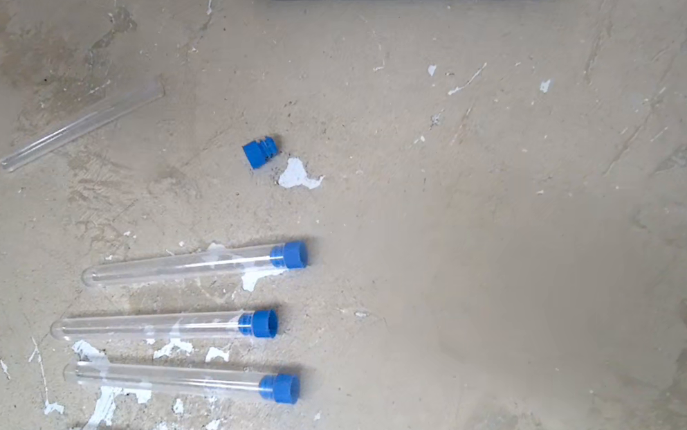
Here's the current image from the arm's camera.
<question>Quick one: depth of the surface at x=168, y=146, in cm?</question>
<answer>35.5 cm</answer>
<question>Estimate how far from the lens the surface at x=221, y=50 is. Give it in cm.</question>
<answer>37.7 cm</answer>
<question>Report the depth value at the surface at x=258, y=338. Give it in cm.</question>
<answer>28.0 cm</answer>
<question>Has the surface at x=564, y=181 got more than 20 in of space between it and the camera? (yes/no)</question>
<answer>no</answer>
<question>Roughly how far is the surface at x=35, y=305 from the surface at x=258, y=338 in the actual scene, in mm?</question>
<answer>178 mm</answer>
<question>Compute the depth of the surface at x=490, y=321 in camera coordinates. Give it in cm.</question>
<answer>24.9 cm</answer>
